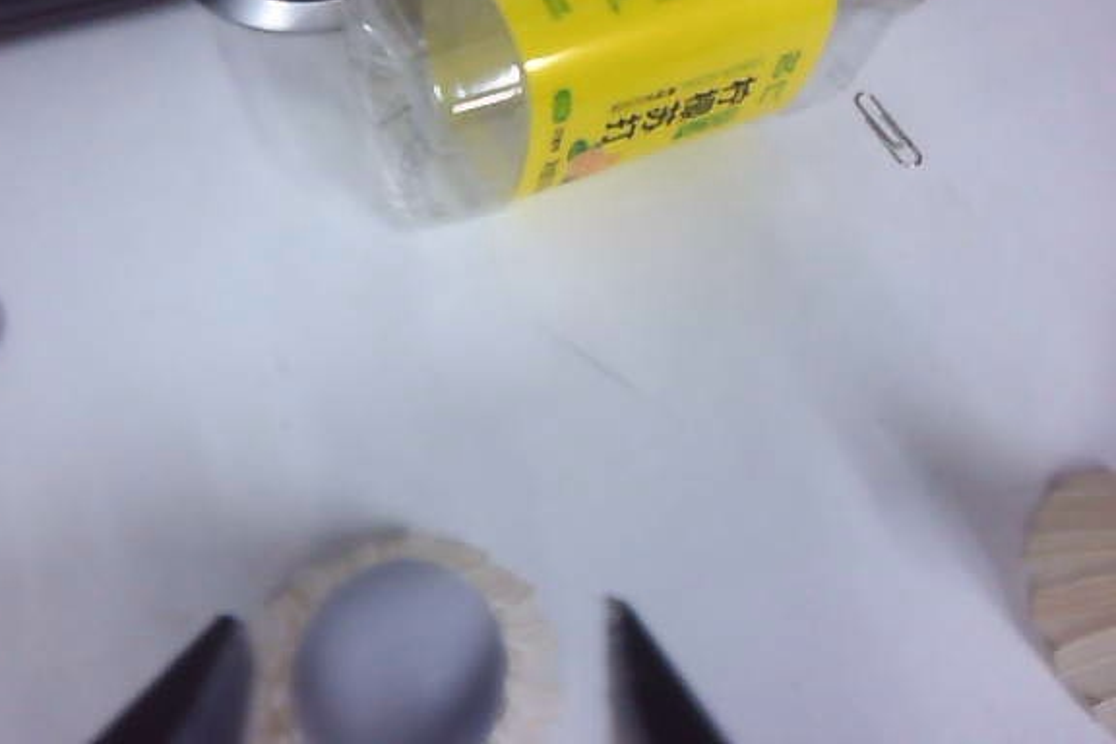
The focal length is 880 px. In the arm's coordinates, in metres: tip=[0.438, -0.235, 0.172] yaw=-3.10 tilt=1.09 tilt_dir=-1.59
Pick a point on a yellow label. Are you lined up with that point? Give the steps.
Yellow label: pixel (671, 2)
Where the gripper would land if lowered vertically: (423, 647)
Gap right in the picture ≈ 0.045 m
Gap up in the picture ≈ 0.138 m
Picture right, in the arm's axes = (cos(yaw), sin(yaw)) = (cos(-3.10), sin(-3.10)) = (-0.999, -0.042)
Picture up, in the arm's axes = (-sin(yaw), cos(yaw)) = (0.042, -0.999)
Move = gap right * picture right + gap up * picture up = 0.045 * (-0.999, -0.042) + 0.138 * (0.042, -0.999) = (-0.039, -0.140) m
New position = tip + move = (0.438, -0.235) + (-0.039, -0.140) = (0.399, -0.375) m
Distance to move = sqrt((-0.039)^2 + (-0.140)^2) = 0.145 m
Lined up (within 0.02 m)? 0.145 >= 0.02, so no
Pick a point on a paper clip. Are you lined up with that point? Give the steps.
Paper clip: pixel (880, 123)
Where the gripper would land if lowered vertically: (423, 647)
Gap right in the picture ≈ 0.127 m
Gap up in the picture ≈ 0.165 m
Picture right, in the arm's axes = (cos(yaw), sin(yaw)) = (cos(-3.10), sin(-3.10)) = (-0.999, -0.042)
Picture up, in the arm's axes = (-sin(yaw), cos(yaw)) = (0.042, -0.999)
Move = gap right * picture right + gap up * picture up = 0.127 * (-0.999, -0.042) + 0.165 * (0.042, -0.999) = (-0.120, -0.170) m
New position = tip + move = (0.438, -0.235) + (-0.120, -0.170) = (0.318, -0.405) m
Distance to move = sqrt((-0.120)^2 + (-0.170)^2) = 0.208 m
Lined up (within 0.02 m)? 0.208 >= 0.02, so no
